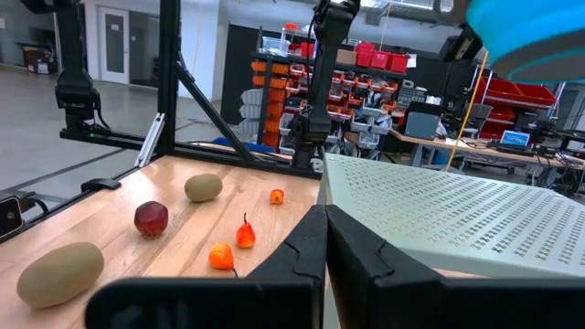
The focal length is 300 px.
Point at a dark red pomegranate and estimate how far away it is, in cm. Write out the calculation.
Location: (151, 216)
Endpoints: (151, 201), (151, 238)
Size in the image = 238 − 201 = 37 px
Actual size ≈ 5.2 cm
Depth = focal length × actual size ÷ size in the image = 300 × 5.2 ÷ 37 = 42.2 cm
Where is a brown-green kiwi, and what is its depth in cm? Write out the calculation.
Location: (64, 272)
Endpoints: (47, 253), (74, 296)
Size in the image = √((74 − 47)² + (296 − 253)²) = 51 px
Actual size ≈ 5.0 cm
Depth = focal length × actual size ÷ size in the image = 300 × 5.0 ÷ 51 = 29.4 cm
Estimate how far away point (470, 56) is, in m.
0.44
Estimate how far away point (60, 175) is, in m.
2.44
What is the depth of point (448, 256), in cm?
19.8
